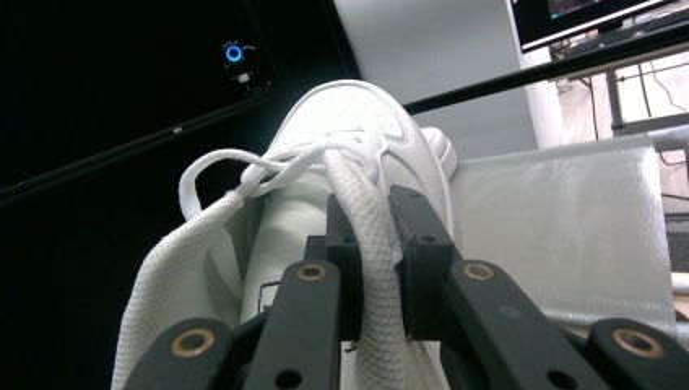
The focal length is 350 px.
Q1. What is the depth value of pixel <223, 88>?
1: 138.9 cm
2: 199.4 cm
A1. 1

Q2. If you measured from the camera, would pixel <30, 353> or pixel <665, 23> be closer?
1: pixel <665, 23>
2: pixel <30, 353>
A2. 2

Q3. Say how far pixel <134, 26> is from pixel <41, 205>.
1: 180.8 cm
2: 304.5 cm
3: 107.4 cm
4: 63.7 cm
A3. 4

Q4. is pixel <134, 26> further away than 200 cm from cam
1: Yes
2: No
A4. 2

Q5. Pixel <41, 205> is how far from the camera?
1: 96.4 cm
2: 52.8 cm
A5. 1

